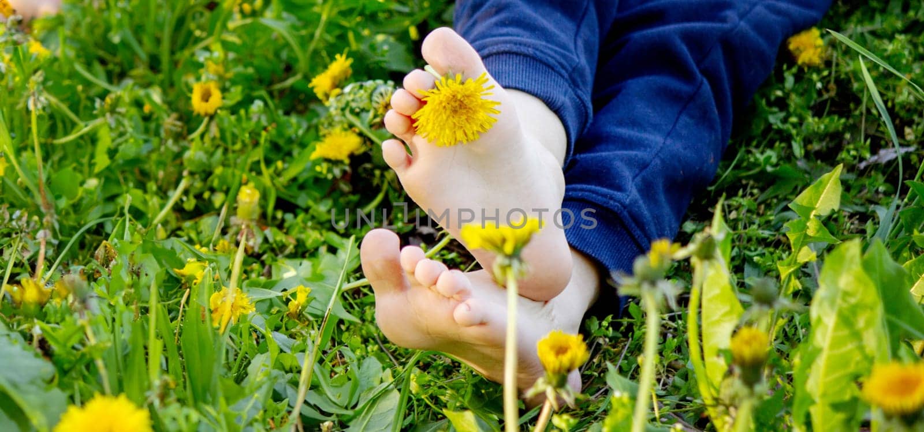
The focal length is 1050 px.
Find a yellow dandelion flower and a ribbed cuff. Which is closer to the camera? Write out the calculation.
Yellow dandelion flower: pixel (455, 111), depth ~ 52.5 cm
Ribbed cuff: pixel (602, 247), depth ~ 60.6 cm
Compare the depths: 52.5 < 60.6
Answer: yellow dandelion flower
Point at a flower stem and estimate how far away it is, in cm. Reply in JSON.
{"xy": [233, 282], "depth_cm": 50.5}
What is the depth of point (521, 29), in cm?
64.5
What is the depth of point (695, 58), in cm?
70.3
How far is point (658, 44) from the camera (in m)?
0.700
